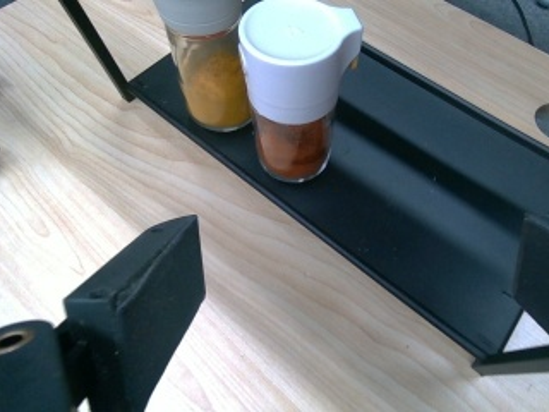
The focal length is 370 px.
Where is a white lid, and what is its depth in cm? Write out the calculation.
Location: (301, 35)
Opposite edges: (242, 61), (349, 61)
Apparent size = 349 - 242 = 107 px
Actual size ≈ 6.2 cm
Distance = focal length * actual size / apparent size = 370 * 6.2 / 107 = 21.4 cm
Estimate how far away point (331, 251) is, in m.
0.30
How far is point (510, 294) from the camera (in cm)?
27.9
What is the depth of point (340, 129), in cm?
34.1
